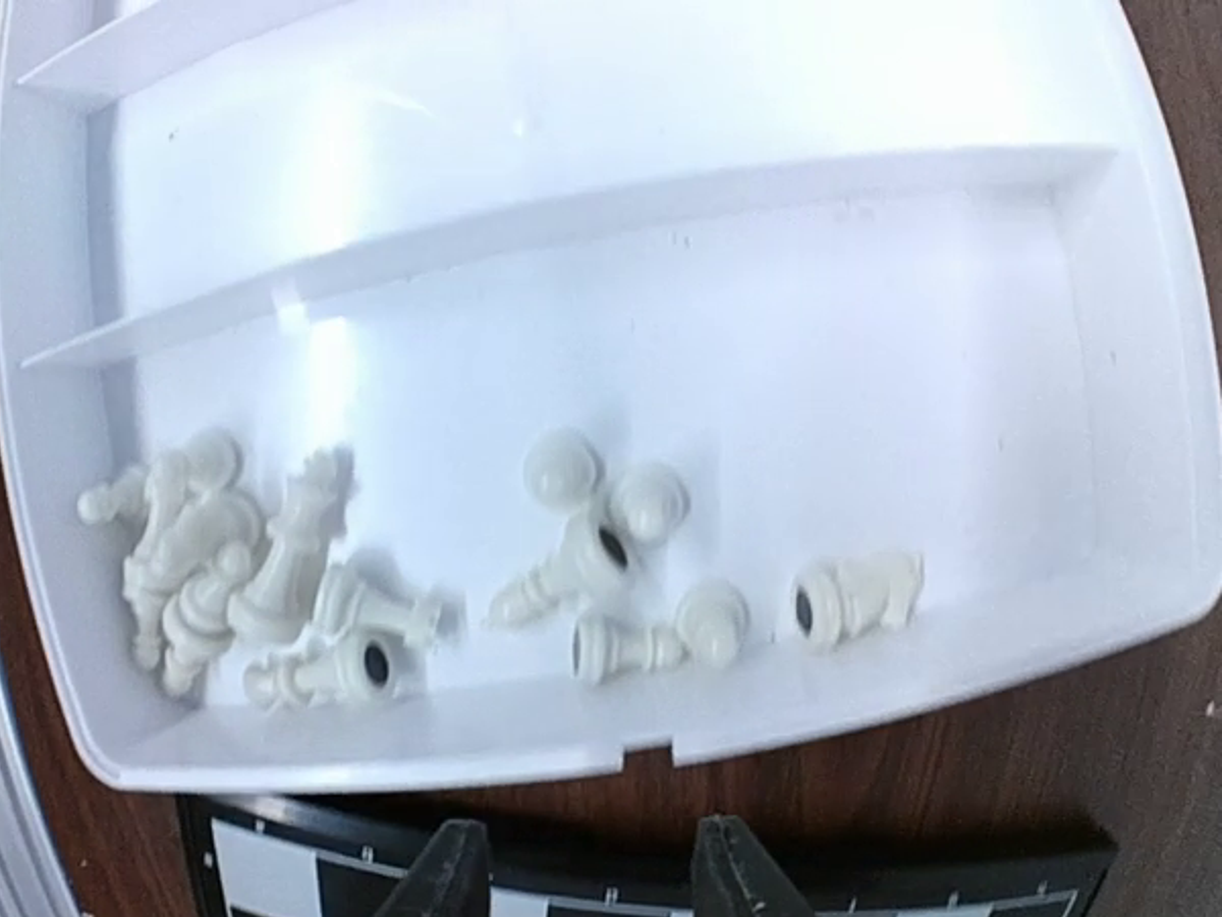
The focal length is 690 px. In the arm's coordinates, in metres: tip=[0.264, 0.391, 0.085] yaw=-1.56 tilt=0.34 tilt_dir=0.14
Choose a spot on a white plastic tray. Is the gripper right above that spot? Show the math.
White plastic tray: at (852, 259)
Spot straight below the gripper: (599, 765)
Offset right in the image ≈ 0.058 m
Offset up in the image ≈ 0.099 m
Image right, in the arm's axes = (cos(yaw), sin(yaw)) = (cos(-1.56), sin(-1.56)) = (0.011, -1.000)
Image up, in the arm's axes = (-sin(yaw), cos(yaw)) = (1.000, 0.011)
Move = offset right × image right + offset up × image up = 0.058 × (0.011, -1.000) + 0.099 × (1.000, 0.011) = (0.100, -0.057) m
New position = tip + move = (0.264, 0.391) + (0.100, -0.057) = (0.364, 0.334) m
Distance to move = √(0.100² + (-0.057)²) = 0.115 m
Lined up (within 0.02 m)? 0.115 ≥ 0.02, so no
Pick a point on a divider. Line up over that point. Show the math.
Divider: at (147, 45)
Spot straight below the gripper: (599, 765)
Offset right in the image ≈ -0.113 m
Offset up in the image ≈ 0.167 m
Image right, in the arm's axes = (cos(yaw), sin(yaw)) = (cos(-1.56), sin(-1.56)) = (0.011, -1.000)
Image up, in the arm's axes = (-sin(yaw), cos(yaw)) = (1.000, 0.011)
Move = offset right × image right + offset up × image up = -0.113 × (0.011, -1.000) + 0.167 × (1.000, 0.011) = (0.166, 0.115) m
New position = tip + move = (0.264, 0.391) + (0.166, 0.115) = (0.430, 0.506) m
Distance to move = √(0.166² + 0.115²) = 0.202 m
Lined up before moving (within 0.02 m)? 0.202 ≥ 0.02, so no
